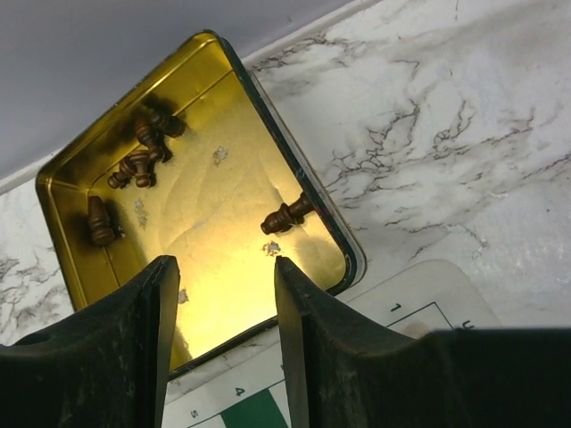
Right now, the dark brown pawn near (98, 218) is 18.2 centimetres from the gripper tips.
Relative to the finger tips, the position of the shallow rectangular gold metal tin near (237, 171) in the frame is higher.
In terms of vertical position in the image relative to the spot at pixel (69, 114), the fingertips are further down.
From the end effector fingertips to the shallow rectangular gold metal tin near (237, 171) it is 13.1 centimetres.
